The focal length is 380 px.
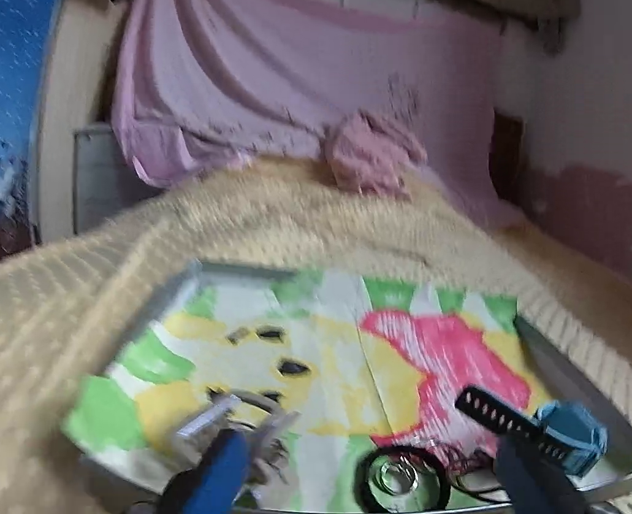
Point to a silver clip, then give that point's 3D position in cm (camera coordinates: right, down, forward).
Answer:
(209, 414), at (-5.4, 7.3, 16.6)

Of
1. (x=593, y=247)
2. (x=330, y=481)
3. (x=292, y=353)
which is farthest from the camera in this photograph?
(x=593, y=247)

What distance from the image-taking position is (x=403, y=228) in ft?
2.606

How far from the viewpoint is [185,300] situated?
31.1cm

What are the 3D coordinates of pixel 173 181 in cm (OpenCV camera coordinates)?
(-46.8, -26.3, 117.0)

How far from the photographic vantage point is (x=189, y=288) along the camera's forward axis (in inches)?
12.78

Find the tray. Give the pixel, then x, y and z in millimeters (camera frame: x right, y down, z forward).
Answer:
[581, 377], at (235, 98, 262)

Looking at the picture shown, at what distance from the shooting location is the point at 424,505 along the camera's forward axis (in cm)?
15.8

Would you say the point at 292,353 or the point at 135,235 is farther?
the point at 135,235

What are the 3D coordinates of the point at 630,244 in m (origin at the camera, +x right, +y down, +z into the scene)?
(1.064, -0.107, 0.976)

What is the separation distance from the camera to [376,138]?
4.243 ft

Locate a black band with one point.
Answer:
(366, 492)

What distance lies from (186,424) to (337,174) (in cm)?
108.0

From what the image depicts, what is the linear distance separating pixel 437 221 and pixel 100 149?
115.7 cm

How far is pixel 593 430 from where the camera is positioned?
169 millimetres

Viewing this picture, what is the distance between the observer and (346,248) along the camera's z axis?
22.98 inches

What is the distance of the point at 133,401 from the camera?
0.181 metres

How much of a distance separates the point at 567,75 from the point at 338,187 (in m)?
1.303

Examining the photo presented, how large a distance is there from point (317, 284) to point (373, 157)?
3.000 ft

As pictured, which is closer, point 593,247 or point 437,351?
point 437,351
